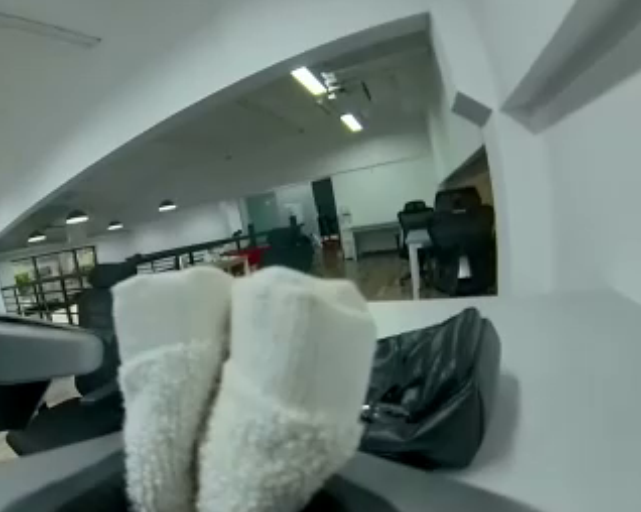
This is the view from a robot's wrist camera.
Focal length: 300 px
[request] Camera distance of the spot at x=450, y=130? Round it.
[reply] approx. 143 inches
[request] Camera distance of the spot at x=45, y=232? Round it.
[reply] approx. 176 inches
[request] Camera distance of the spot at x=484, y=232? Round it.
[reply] approx. 91 inches
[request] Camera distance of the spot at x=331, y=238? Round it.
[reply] approx. 234 inches
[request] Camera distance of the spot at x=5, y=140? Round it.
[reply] approx. 121 inches
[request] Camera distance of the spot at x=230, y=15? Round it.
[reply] approx. 75 inches
